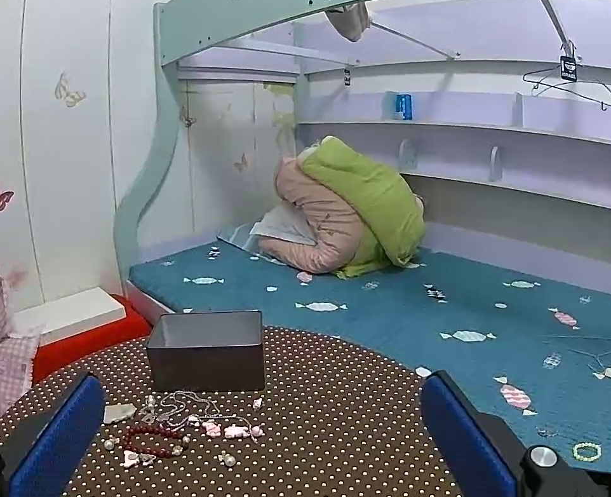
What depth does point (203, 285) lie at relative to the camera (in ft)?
4.93

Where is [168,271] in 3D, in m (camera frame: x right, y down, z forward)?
(-0.590, 0.096, 1.625)

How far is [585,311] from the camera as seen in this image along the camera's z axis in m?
1.17

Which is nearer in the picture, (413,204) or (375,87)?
(413,204)

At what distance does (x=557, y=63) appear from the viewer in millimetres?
1239

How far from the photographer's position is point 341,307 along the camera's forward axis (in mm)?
1328

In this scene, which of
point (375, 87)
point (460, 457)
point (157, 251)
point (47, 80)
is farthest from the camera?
point (375, 87)

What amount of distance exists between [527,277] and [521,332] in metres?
0.52

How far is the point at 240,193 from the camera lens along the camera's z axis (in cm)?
207.1

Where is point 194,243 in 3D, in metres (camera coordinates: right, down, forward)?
(-0.558, -0.029, 1.917)

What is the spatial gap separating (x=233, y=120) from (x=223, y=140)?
0.12 meters

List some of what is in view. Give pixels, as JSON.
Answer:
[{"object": "silver chain", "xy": [186, 404]}, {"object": "green bracelet", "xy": [587, 452]}, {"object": "red bead bracelet", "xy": [154, 439]}]

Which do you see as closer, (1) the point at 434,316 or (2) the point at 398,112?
(1) the point at 434,316

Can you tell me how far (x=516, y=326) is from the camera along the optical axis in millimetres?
1135

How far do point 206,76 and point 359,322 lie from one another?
4.461 ft

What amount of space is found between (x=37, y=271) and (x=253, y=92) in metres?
1.41

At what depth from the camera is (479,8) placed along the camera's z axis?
1.40 m

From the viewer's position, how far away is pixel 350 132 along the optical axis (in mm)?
2034
